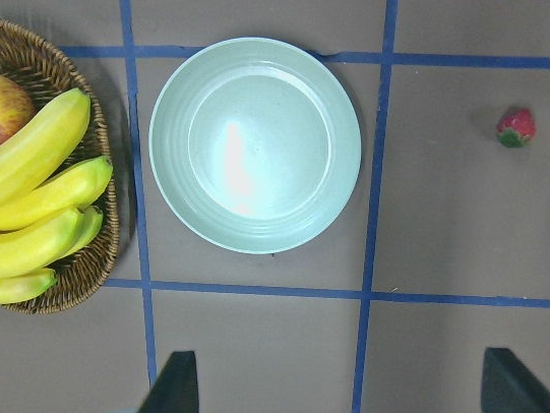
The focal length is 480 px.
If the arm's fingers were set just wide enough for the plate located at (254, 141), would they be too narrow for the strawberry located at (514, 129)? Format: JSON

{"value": "no"}

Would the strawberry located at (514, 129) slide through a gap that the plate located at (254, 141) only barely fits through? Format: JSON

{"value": "yes"}

